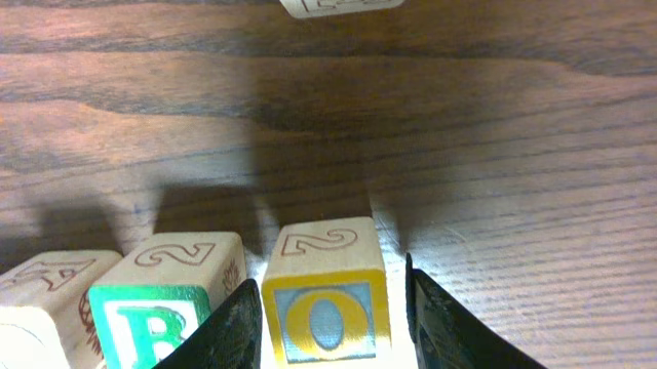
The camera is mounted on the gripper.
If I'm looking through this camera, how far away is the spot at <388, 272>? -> 10.9 cm.
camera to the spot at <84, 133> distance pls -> 10.1 cm.
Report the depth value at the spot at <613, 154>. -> 9.6 cm.
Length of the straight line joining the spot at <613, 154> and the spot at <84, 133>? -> 15.8 cm.
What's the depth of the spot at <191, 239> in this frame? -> 10.3 cm.
